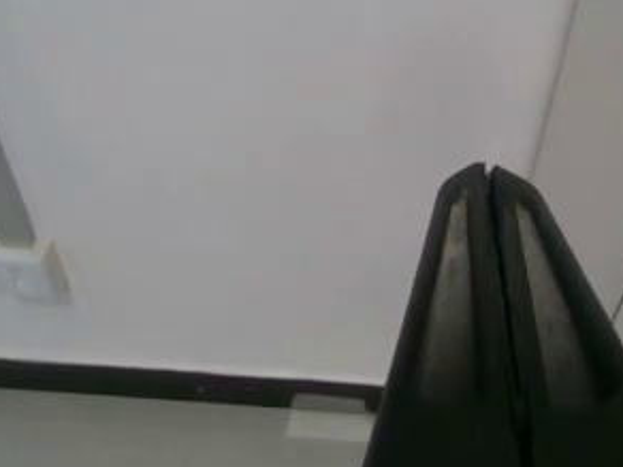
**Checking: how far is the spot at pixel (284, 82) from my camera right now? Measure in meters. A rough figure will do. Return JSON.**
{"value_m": 0.72}

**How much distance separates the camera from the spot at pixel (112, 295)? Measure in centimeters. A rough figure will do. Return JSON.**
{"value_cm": 97}

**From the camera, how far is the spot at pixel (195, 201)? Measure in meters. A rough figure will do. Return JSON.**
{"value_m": 0.85}

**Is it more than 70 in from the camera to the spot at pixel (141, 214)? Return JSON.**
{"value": false}

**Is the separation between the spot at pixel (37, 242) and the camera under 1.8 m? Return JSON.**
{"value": true}

